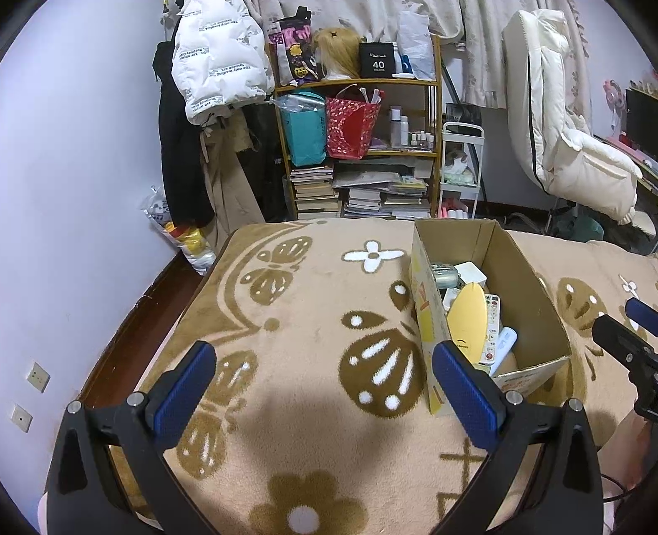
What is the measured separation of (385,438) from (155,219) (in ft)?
3.703

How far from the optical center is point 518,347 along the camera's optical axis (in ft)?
0.892

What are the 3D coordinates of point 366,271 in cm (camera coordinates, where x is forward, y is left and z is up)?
(44.5, -6.4, -0.6)

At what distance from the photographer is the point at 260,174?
1181mm

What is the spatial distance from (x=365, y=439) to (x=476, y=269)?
1.029ft

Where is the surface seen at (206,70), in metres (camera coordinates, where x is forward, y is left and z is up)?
(0.563, 0.379, 0.618)

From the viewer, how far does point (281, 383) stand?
0.984 feet

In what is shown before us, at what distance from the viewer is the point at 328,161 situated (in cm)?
111.4

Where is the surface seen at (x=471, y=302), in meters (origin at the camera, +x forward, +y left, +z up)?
(0.265, -0.165, -0.041)

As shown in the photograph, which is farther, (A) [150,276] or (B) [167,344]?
(A) [150,276]

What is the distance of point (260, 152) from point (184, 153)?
392mm

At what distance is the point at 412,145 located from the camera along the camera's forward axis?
1.062 metres

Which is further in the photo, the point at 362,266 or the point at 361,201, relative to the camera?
the point at 361,201

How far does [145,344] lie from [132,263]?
0.364 m

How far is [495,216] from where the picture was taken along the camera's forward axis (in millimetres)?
1338

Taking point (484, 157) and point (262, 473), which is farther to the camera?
point (484, 157)

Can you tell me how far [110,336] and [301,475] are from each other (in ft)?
3.540

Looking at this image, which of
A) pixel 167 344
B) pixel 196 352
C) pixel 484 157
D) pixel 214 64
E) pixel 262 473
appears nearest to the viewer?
pixel 196 352

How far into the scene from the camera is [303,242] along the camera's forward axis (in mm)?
548

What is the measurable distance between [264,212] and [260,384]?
1043 millimetres

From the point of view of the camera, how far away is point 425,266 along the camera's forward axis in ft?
0.994

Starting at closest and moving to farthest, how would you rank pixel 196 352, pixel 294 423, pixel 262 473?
1. pixel 196 352
2. pixel 262 473
3. pixel 294 423

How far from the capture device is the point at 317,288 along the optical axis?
42.7 cm
